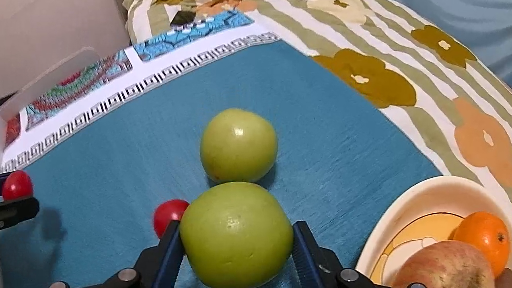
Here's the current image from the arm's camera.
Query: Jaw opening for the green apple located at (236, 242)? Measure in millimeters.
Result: 49 mm
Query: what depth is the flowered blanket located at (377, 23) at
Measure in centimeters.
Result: 69.3 cm
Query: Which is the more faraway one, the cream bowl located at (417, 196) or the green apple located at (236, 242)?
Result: the cream bowl
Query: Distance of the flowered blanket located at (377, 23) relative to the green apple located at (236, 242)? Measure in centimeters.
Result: 97.0 cm
